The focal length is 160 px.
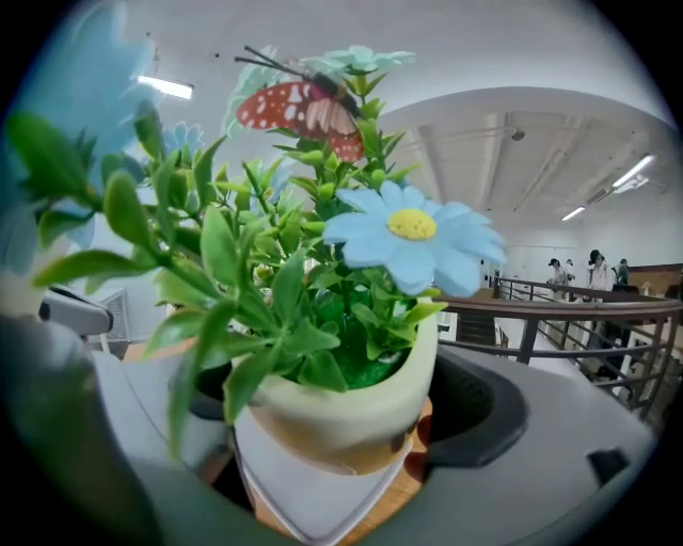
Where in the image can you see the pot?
[339,411]

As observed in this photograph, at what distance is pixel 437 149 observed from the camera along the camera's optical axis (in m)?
2.909

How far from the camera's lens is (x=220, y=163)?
2207 millimetres

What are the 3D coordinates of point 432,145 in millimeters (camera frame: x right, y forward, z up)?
(2063, 2811, 2785)

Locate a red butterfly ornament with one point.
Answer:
[304,108]

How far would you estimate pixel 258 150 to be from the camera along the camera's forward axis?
2253mm

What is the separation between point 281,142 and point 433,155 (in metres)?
3.488

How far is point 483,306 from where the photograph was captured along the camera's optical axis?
594mm

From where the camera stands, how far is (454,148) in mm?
2720

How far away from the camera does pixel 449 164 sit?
332.0 centimetres

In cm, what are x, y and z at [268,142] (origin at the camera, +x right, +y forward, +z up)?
(-115.4, 206.0, 203.1)

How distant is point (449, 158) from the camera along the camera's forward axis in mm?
3092

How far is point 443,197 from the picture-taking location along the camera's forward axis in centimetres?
510.5
